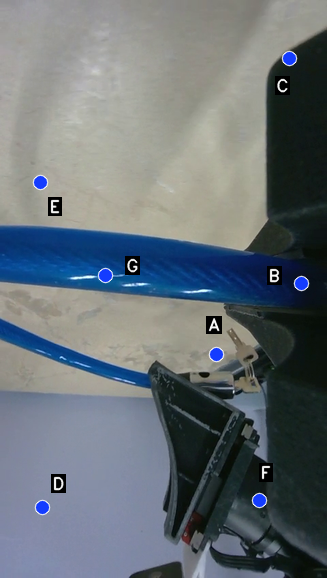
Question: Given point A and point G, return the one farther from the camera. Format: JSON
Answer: {"answer": "point A"}

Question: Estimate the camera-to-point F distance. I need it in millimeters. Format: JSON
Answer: {"answer_mm": 215}

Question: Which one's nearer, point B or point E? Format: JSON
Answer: {"answer": "point B"}

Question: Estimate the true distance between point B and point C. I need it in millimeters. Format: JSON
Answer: {"answer_mm": 43}

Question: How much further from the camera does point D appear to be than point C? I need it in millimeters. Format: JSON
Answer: {"answer_mm": 430}

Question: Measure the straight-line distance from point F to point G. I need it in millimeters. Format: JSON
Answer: {"answer_mm": 239}

